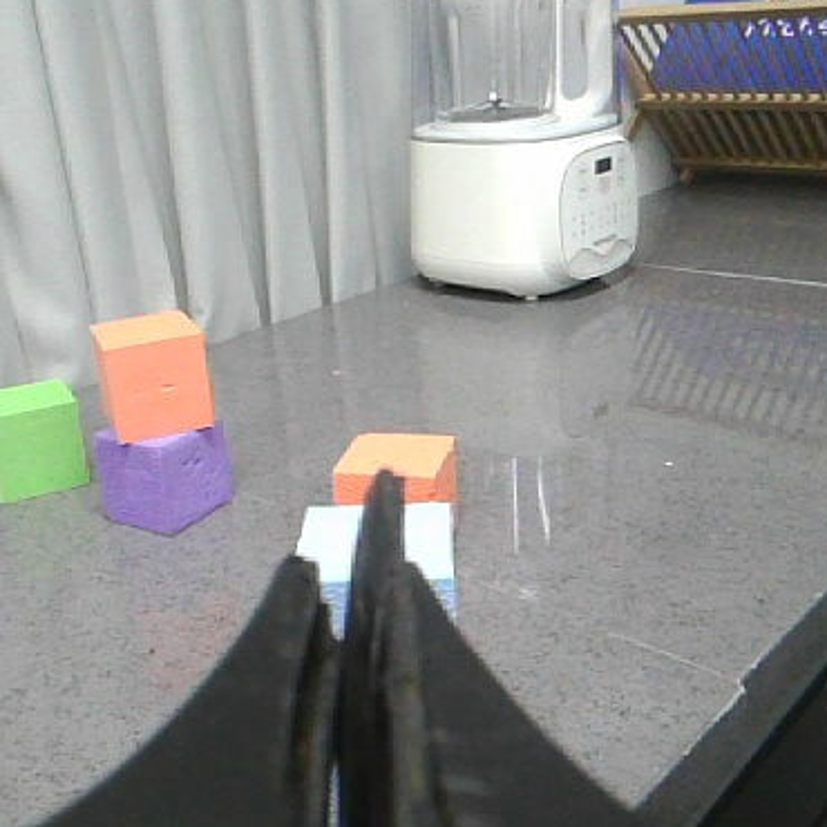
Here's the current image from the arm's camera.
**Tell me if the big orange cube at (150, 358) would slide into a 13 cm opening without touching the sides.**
Yep

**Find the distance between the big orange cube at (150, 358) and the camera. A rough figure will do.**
66 cm

